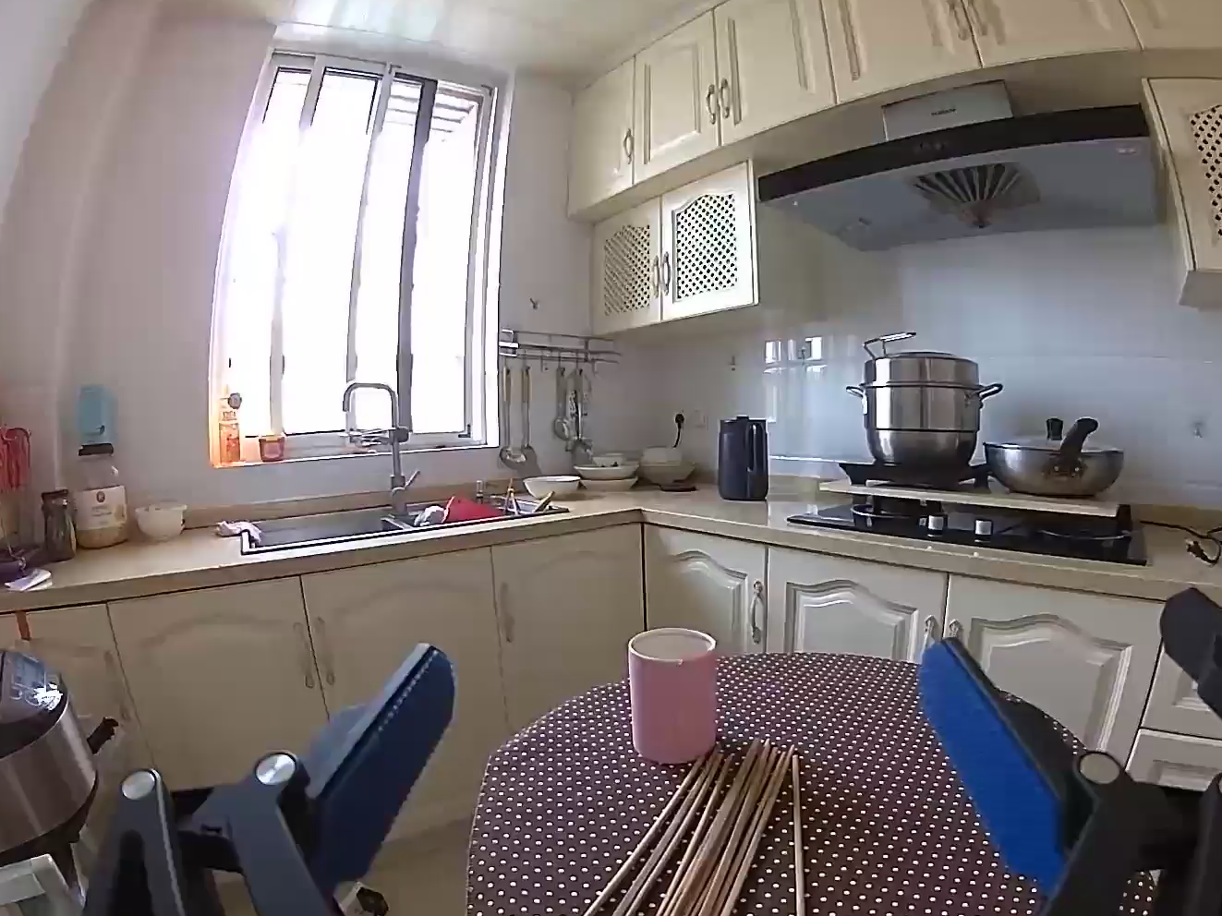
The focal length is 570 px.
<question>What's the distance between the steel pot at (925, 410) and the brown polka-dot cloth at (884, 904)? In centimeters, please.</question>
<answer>They're about 105.1 centimeters apart.</answer>
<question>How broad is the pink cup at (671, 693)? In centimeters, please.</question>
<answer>7.9 centimeters</answer>
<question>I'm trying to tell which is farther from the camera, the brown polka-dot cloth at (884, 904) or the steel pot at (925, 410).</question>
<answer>Looks like the steel pot.</answer>
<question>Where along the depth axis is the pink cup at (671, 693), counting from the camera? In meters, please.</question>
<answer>Somewhere near 0.487 meters.</answer>
